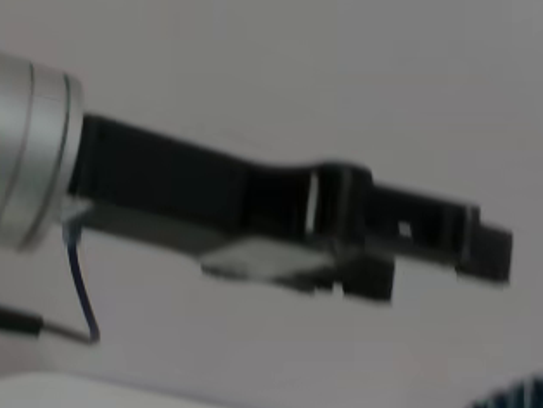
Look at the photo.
The camera's distance to point (403, 374) comes out to 0.586 m.
Behind point (447, 101), at a greater camera distance, sits point (232, 324), by 0.101 m.
Measured in 3D, the distance from point (383, 346) to point (232, 324) is 0.111 m.
The distance from the camera to point (201, 94) is 0.661 m.
Looking through the camera, point (184, 294) is about 0.684 m away.
Along the camera's viewing axis, point (357, 331) is 0.604 m out.
Relative to the camera, point (383, 346) sits at a depth of 0.593 m.
